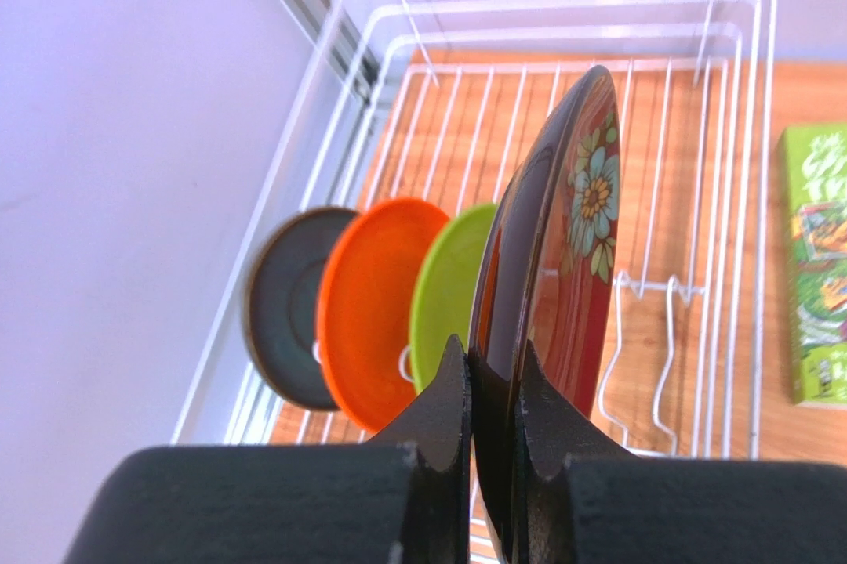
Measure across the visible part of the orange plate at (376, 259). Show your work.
Real span: about 12.7 cm
Edge pixels: (352, 419), (394, 199)
Apparent span = sqrt((394 - 352)^2 + (419 - 199)^2) = 224 px
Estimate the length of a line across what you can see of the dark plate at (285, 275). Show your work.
Real span: about 11.6 cm
Edge pixels: (286, 399), (305, 212)
Apparent span = sqrt((305 - 286)^2 + (399 - 212)^2) = 188 px
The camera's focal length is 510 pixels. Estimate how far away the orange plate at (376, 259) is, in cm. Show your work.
Distance = focal length * real span / apparent span = 510 * 12.7 / 224 = 28.9 cm
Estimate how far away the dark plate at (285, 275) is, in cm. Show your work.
Distance = focal length * real span / apparent span = 510 * 11.6 / 188 = 31.5 cm
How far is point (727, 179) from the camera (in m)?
0.381
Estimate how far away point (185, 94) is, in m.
0.372
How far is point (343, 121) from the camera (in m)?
0.528
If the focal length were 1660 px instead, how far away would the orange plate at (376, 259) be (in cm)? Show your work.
Distance = focal length * real span / apparent span = 1660 * 12.7 / 224 = 94.1 cm
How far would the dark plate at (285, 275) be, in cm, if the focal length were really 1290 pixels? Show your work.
Distance = focal length * real span / apparent span = 1290 * 11.6 / 188 = 79.6 cm
